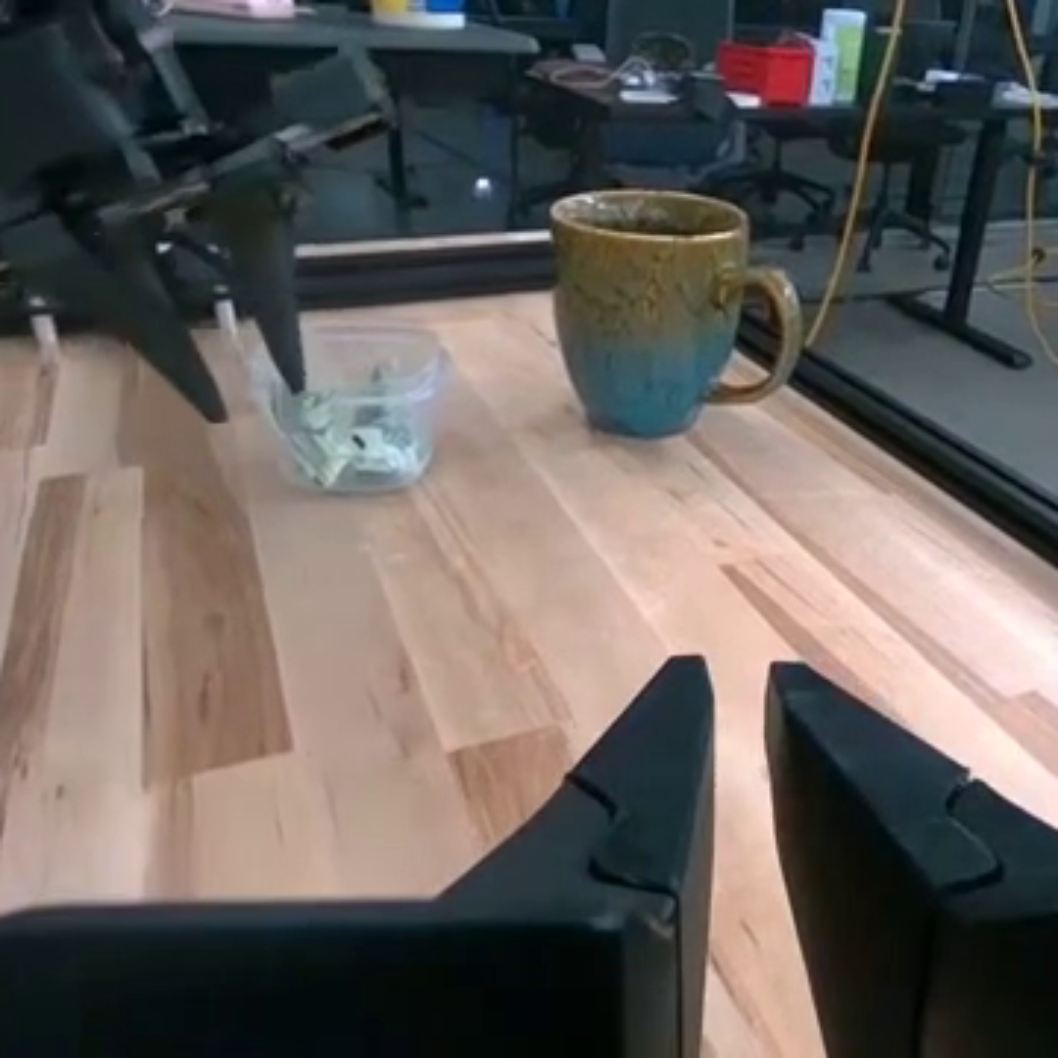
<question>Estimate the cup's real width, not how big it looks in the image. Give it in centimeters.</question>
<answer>Measured across, the cup comes to 12.1 cm.</answer>
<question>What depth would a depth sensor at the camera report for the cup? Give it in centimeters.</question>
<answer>From the lens, the cup is about 45.6 cm away.</answer>
